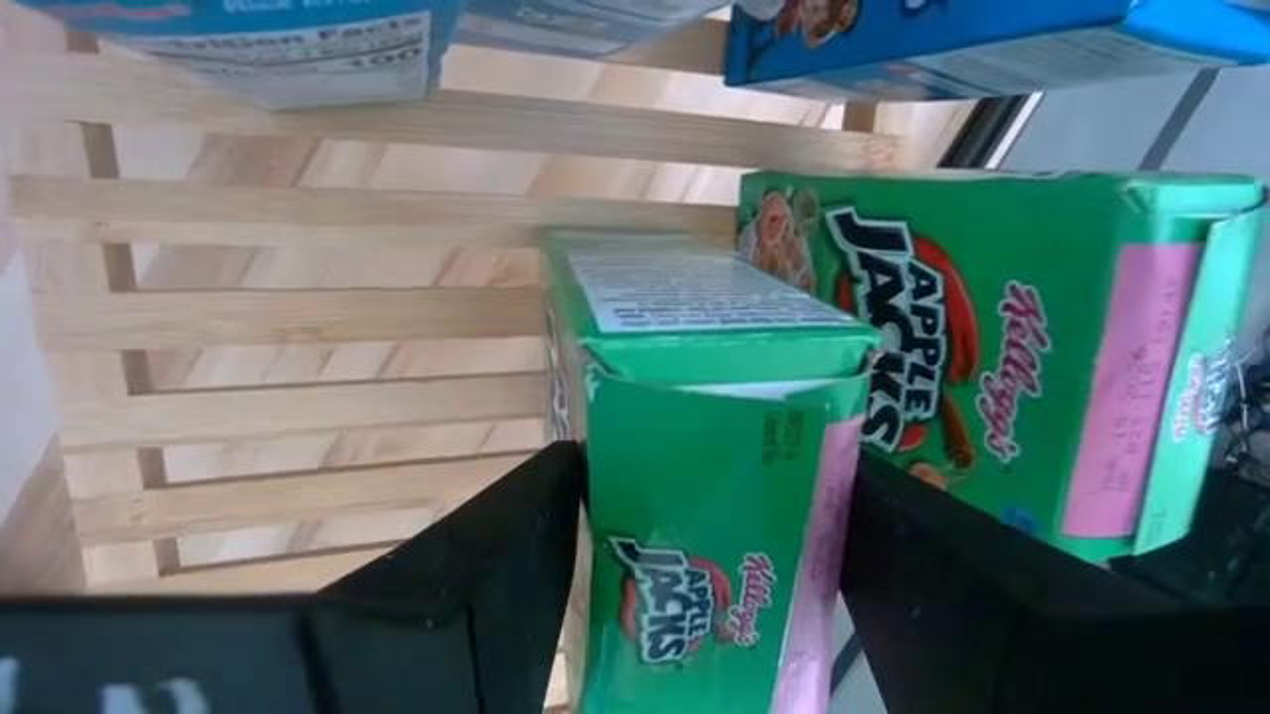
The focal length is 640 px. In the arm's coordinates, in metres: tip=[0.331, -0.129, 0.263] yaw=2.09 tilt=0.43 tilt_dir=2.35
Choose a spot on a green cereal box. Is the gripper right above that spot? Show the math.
Green cereal box: pixel (707, 369)
Where the gripper would land: (700, 468)
Gap right in the image ≈ -0.010 m
Gap up in the image ≈ 0.023 m
Image right, in the arm's axes = (cos(yaw), sin(yaw)) = (cos(2.09), sin(2.09)) = (-0.496, 0.868)
Image up, in the arm's axes = (-sin(yaw), cos(yaw)) = (-0.868, -0.496)
Move = gap right × image right + gap up × image up = -0.010 × (-0.496, 0.868) + 0.023 × (-0.868, -0.496) = (-0.015, -0.020) m
Goal = tip + move = (0.331, -0.129) + (-0.015, -0.020) = (0.316, -0.149) m
Length of the move = √((-0.015)² + (-0.020)²) = 0.025 m
Lined up (within 0.02 m)? 0.025 ≥ 0.02, so no
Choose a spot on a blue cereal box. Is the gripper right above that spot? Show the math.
Blue cereal box: pixel (870, 48)
Where the gripper would land: (700, 468)
Gap right in the image ≈ 0.056 m
Gap up in the image ≈ 0.076 m
Image right, in the arm's axes = (cos(yaw), sin(yaw)) = (cos(2.09), sin(2.09)) = (-0.496, 0.868)
Image up, in the arm's axes = (-sin(yaw), cos(yaw)) = (-0.868, -0.496)
Move = gap right × image right + gap up × image up = 0.056 × (-0.496, 0.868) + 0.076 × (-0.868, -0.496) = (-0.094, 0.011) m
Goal = tip + move = (0.331, -0.129) + (-0.094, 0.011) = (0.237, -0.118) m
Length of the move = √((-0.094)² + 0.011²) = 0.095 m
Lined up (within 0.02 m)? 0.095 ≥ 0.02, so no
